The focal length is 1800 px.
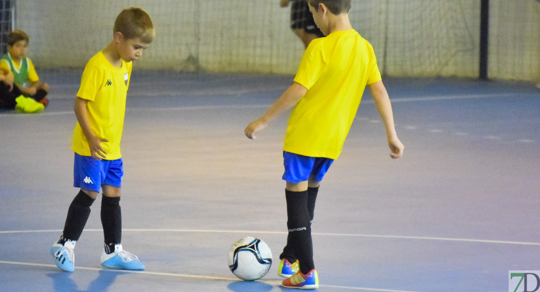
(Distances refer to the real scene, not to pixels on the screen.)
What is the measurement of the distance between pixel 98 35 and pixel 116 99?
23175 mm

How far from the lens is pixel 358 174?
502 inches

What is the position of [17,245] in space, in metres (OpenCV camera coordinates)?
(-1.24, 0.49, 8.83)

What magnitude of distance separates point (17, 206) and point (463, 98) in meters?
12.3

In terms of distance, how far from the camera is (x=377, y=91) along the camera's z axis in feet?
25.3

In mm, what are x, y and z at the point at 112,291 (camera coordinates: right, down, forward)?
(-647, 597, 7366)

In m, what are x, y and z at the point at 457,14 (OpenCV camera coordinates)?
(2.85, -1.99, 27.29)

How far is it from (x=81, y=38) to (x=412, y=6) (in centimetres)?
661

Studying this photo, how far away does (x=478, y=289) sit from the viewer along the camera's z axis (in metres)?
7.44

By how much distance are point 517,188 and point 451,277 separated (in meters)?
4.17

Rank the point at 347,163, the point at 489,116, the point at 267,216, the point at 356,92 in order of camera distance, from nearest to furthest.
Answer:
the point at 356,92, the point at 267,216, the point at 347,163, the point at 489,116

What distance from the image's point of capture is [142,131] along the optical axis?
16.8 m

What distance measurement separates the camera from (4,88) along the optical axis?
62.5 feet

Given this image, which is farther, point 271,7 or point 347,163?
point 271,7

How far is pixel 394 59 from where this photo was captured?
2806 cm

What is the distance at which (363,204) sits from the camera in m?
10.8

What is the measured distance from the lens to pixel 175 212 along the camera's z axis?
10.3 m

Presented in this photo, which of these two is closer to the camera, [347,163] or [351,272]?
[351,272]

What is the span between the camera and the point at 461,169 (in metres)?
13.2

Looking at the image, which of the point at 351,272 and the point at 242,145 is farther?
the point at 242,145

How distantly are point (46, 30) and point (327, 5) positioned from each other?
2477cm

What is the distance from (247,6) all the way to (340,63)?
72.7 feet

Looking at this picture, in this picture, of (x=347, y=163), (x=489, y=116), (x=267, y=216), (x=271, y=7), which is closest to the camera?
(x=267, y=216)
